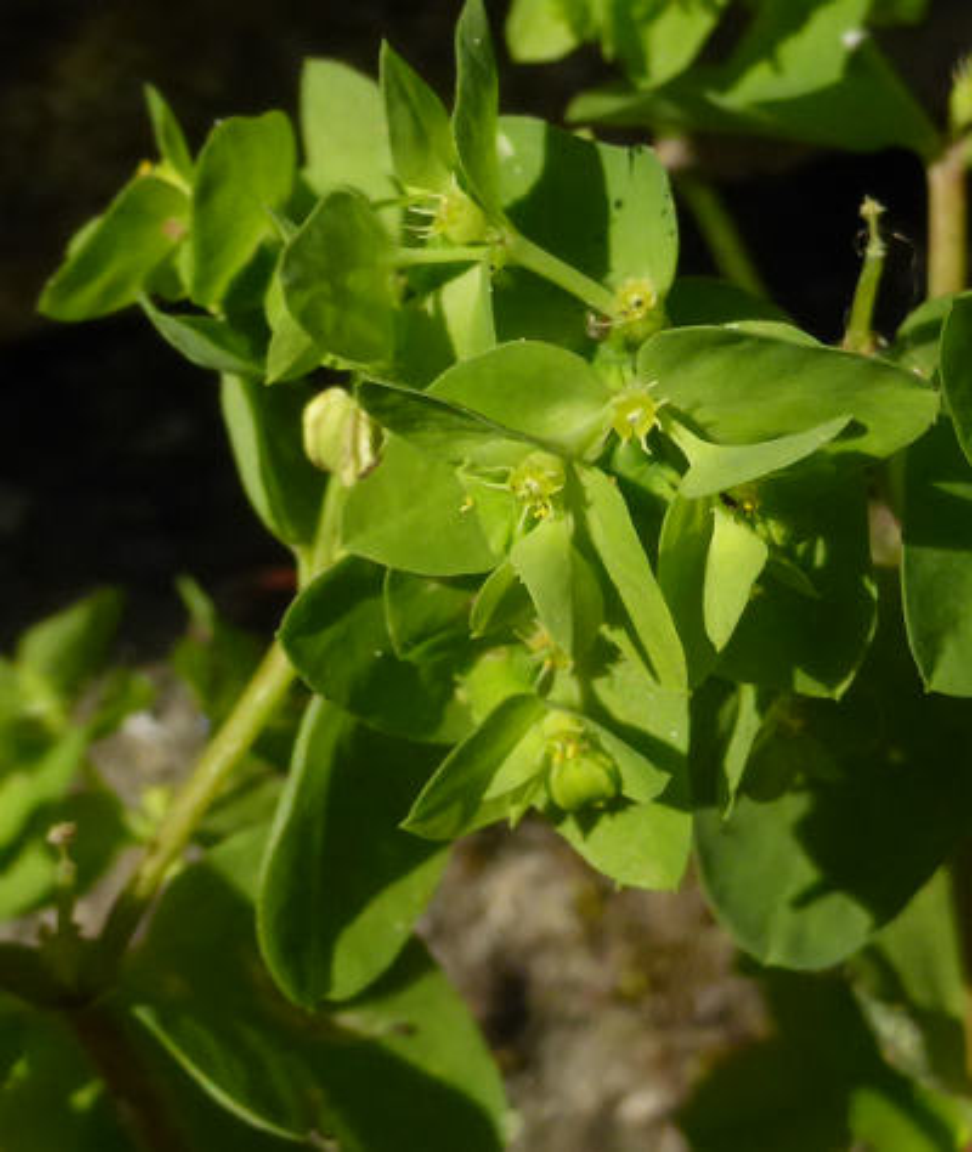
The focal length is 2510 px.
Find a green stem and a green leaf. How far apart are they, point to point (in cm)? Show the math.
Green stem: at (193, 808), depth ~ 9.7 cm
Green leaf: at (343, 859), depth ~ 9.1 cm
Difference across the image ~ 0.6 cm
Depth difference = 9.7 - 9.1 = 0.6 cm
Distance = sqrt(difference across the image**2 + depth difference**2) = sqrt(0.6**2 + 0.6**2) = 0.8 cm
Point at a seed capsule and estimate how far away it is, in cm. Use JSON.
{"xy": [577, 766], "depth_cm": 8.5}
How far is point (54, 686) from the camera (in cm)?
12.0
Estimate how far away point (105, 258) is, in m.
0.090
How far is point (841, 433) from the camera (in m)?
0.078
